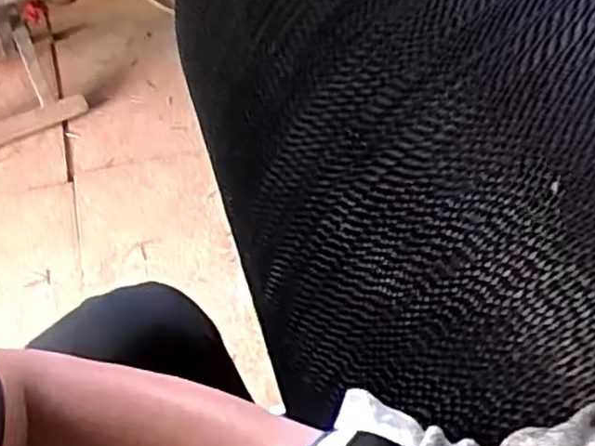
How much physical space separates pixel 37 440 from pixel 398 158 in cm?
24.3

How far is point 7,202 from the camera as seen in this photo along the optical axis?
3.895 ft

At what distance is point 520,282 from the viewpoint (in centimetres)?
36.1

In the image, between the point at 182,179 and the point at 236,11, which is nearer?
the point at 236,11

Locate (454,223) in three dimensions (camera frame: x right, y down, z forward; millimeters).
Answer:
(82, 0, 395)

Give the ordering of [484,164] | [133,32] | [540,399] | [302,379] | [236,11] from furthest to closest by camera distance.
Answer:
1. [133,32]
2. [236,11]
3. [302,379]
4. [484,164]
5. [540,399]

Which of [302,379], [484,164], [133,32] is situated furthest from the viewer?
[133,32]

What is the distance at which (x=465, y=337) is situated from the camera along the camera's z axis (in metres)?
0.373

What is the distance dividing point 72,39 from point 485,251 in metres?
1.219

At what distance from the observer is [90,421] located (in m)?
0.368

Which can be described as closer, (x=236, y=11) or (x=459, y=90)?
(x=459, y=90)

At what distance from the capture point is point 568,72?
379 mm

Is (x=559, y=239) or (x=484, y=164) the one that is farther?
(x=484, y=164)

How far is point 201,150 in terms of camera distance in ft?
4.041

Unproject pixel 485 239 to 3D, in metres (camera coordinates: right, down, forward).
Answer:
(0.095, 0.008, 0.380)

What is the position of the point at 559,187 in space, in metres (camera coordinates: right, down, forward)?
(0.125, -0.017, 0.359)

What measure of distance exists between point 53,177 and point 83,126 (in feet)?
0.367

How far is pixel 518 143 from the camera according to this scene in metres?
0.382

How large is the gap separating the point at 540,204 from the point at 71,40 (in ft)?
4.050

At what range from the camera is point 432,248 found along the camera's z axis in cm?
40.0

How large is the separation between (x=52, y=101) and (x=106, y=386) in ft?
3.260

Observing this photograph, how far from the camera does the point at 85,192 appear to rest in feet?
3.984

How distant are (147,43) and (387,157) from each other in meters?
1.053
